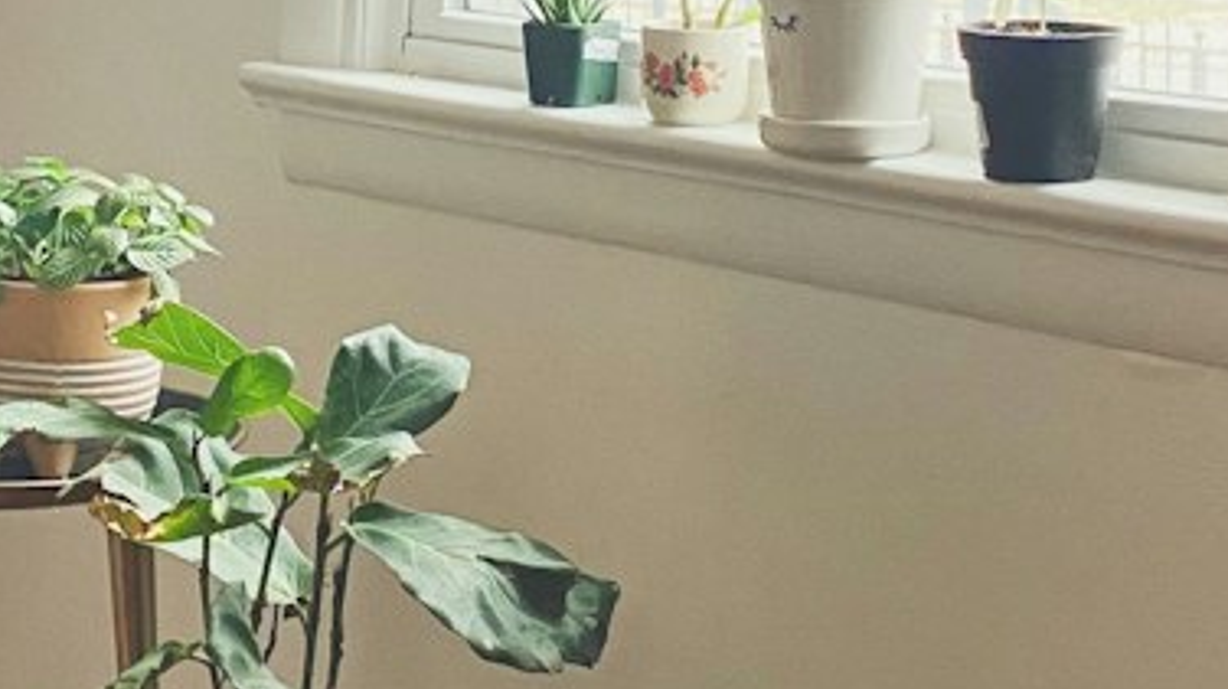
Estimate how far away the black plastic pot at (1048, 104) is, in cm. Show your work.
Edges: (1038, 22), (1038, 187)
Physical size ≈ 10.5 cm
Apparent size = 187 − 22 = 165 px
Focal length ≈ 3280 px
Depth = focal length × physical size / apparent size = 3280 × 10.5 / 165 = 208.7 cm
